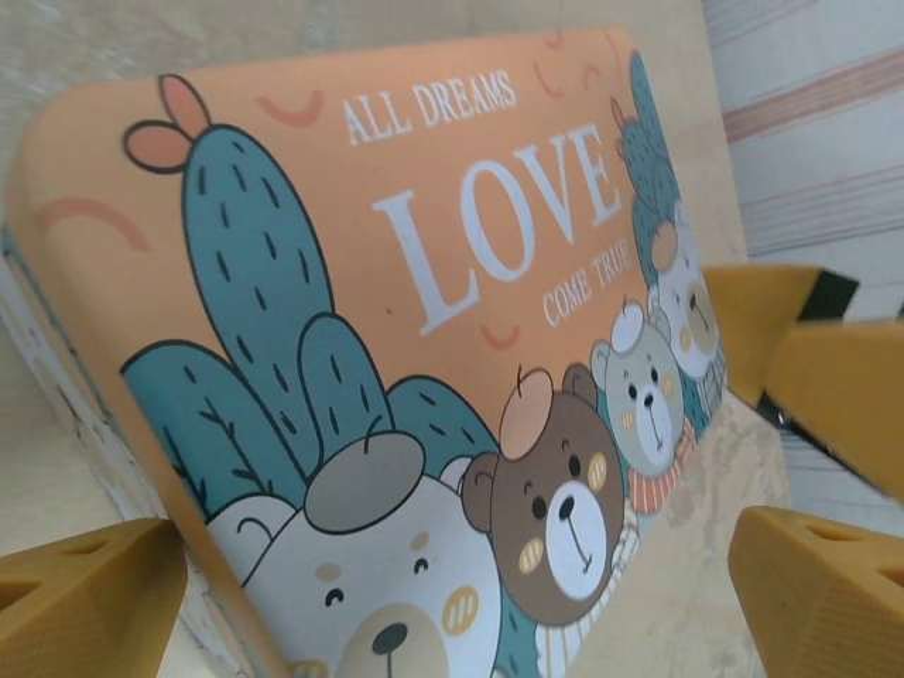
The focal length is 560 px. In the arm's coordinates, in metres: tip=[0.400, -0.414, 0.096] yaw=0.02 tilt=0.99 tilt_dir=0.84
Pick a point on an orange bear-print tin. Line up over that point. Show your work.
Orange bear-print tin: pixel (362, 314)
Going straight down, the gripper lands at: (453, 543)
Error right in the picture ≈ -0.020 m
Error up in the picture ≈ 0.036 m
Picture right, in the arm's axes = (cos(yaw), sin(yaw)) = (cos(0.02), sin(0.02)) = (1.000, 0.020)
Picture up, in the arm's axes = (-sin(yaw), cos(yaw)) = (-0.020, 1.000)
Move = error right × picture right + error up × picture up = -0.020 × (1.000, 0.020) + 0.036 × (-0.020, 1.000) = (-0.021, 0.036) m
New position = tip + move = (0.400, -0.414) + (-0.021, 0.036) = (0.379, -0.378) m
Length of the move = √((-0.021)² + 0.036²) = 0.042 m
Lined up before moving (within 0.02 m)? 0.042 ≥ 0.02, so no
